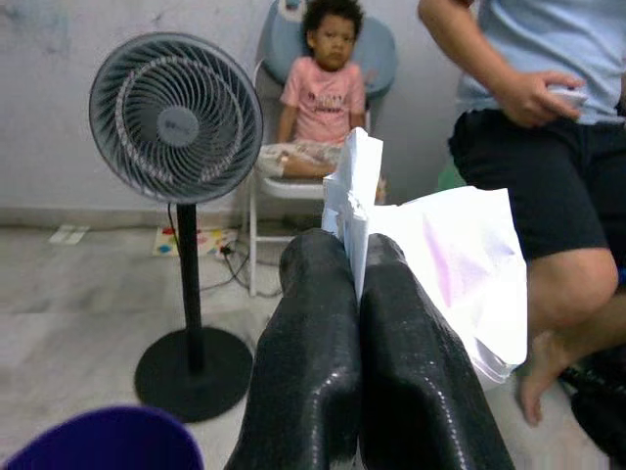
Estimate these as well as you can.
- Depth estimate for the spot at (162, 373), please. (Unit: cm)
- Approximately 97.6 centimetres.
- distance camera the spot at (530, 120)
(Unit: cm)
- Its depth is about 76.7 centimetres.
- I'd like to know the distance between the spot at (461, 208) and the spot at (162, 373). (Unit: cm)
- Around 101.8 centimetres.
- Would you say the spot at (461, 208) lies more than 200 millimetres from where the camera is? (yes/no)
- no
